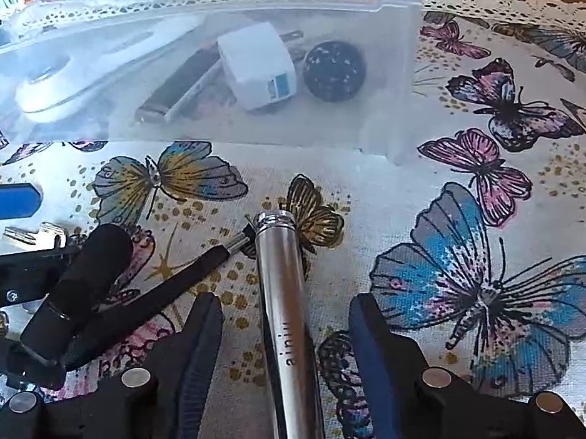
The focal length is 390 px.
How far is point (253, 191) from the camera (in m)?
0.162
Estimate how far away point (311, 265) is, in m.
0.138
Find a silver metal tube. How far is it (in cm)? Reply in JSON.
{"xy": [289, 359], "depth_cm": 10.7}
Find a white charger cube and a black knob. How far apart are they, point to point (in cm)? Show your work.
White charger cube: at (259, 66), depth: about 14.4 cm
Black knob: at (334, 70), depth: about 14.0 cm
Offset in the image plane: about 2.9 cm
Depth offset = 14.4 - 14.0 = 0.4 cm
Total distance = sqrt(offset in the image plane^2 + depth offset^2) = sqrt(2.9^2 + 0.4^2) = 2.9 cm
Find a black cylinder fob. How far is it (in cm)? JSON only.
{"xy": [80, 282], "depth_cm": 12.0}
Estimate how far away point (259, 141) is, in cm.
17.9
